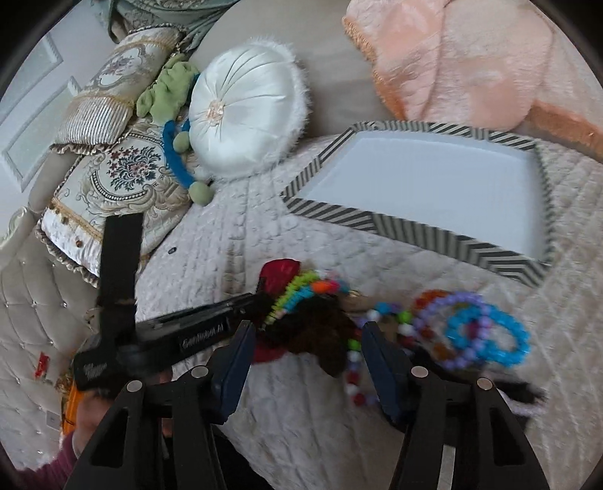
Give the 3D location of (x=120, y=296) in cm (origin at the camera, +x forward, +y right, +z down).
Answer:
(10.4, -10.7, 1.7)

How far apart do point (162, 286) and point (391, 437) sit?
0.46 m

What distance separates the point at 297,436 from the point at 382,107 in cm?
57.1

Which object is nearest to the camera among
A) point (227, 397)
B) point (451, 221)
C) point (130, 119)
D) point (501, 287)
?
point (227, 397)

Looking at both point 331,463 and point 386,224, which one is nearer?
point 331,463

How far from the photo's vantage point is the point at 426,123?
0.913ft

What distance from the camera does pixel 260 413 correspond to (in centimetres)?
18.2

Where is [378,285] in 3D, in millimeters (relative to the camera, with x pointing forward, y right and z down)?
(210, 70, 17)

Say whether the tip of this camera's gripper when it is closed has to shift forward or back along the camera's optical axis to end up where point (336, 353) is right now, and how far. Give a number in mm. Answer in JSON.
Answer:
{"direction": "forward", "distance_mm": 32}

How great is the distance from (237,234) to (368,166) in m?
0.24

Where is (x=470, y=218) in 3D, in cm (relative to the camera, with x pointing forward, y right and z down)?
(19.7, 17.7, -5.2)

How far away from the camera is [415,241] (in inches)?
8.12

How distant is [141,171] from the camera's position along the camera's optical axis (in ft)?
1.69

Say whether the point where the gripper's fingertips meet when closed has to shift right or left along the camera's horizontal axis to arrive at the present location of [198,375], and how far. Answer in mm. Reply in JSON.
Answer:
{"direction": "left", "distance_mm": 39}

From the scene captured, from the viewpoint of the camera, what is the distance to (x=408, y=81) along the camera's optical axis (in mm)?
288

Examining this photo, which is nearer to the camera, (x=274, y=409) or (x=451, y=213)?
(x=274, y=409)

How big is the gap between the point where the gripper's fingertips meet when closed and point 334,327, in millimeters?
48

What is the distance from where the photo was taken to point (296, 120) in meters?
0.40

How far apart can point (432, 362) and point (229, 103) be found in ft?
1.91

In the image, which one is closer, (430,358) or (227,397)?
(227,397)

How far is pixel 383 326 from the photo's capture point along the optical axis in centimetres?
16.3

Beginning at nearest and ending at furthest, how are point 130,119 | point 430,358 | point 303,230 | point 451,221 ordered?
point 430,358, point 451,221, point 303,230, point 130,119

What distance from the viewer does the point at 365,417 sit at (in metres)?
0.14

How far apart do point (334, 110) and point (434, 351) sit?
545 millimetres

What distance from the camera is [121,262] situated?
0.11 meters

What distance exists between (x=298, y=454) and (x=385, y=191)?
30.5 cm

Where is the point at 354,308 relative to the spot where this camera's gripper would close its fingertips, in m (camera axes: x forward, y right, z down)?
(0.053, 0.039, -0.003)
